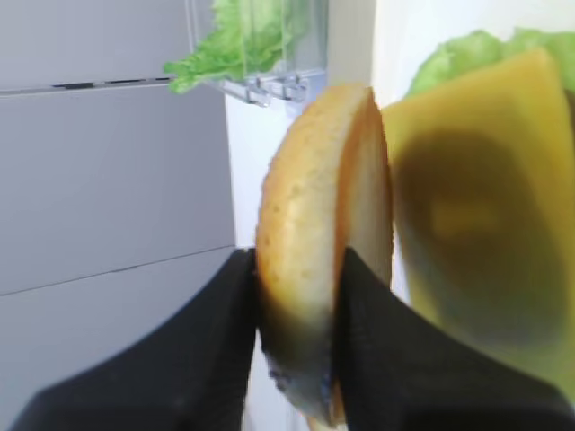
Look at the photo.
Distance from camera to pixel (282, 282): does it exceed 130 mm?
Answer: No.
What distance is pixel (339, 341) from the camera at in millimeters? Roughly is fine. Leave out the unit.
Answer: 102
Not the pixel distance, the real one: how far is pixel (392, 27) from pixel (301, 342) in millimeters? Roughly is fine. Leave out the unit.
Answer: 183
At what distance from the camera does pixel (392, 27) appear in millimeters? Roughly is fine. Leave out the unit.
Answer: 228
Which sits closer to the camera, pixel (126, 82) or pixel (560, 106), in this frame?
Answer: pixel (560, 106)
